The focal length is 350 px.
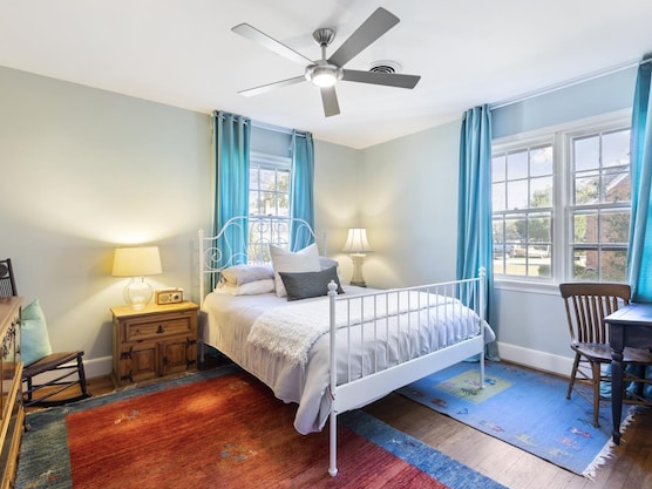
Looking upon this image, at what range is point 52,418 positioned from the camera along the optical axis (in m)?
2.39

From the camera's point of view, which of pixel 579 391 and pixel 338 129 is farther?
pixel 338 129

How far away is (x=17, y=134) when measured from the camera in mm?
2772

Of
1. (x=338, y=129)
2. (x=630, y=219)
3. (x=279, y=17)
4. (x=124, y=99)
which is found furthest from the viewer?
(x=338, y=129)

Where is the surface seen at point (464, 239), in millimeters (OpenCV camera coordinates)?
(1477, -49, 3663)

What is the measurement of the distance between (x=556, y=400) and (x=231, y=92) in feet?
12.3

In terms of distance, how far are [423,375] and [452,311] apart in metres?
0.59

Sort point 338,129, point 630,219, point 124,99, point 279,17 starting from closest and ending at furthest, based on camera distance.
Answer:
point 279,17, point 630,219, point 124,99, point 338,129

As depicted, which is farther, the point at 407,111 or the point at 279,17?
the point at 407,111

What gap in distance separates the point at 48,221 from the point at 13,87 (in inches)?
42.0

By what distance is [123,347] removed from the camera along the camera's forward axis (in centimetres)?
287

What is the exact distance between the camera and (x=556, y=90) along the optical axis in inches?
123

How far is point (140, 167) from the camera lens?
332 cm

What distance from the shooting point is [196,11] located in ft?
6.79

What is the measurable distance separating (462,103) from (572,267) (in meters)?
1.88

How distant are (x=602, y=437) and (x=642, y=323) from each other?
31.0 inches

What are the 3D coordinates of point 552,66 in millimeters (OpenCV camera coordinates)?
(1794, -1408, 2721)

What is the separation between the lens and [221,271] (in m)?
3.63

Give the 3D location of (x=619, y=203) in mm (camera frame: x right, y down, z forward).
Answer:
(2452, -342, 2869)

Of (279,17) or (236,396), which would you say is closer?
(279,17)

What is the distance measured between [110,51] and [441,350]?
10.5 ft

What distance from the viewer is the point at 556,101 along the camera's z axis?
10.3 ft

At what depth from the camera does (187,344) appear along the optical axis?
319 centimetres
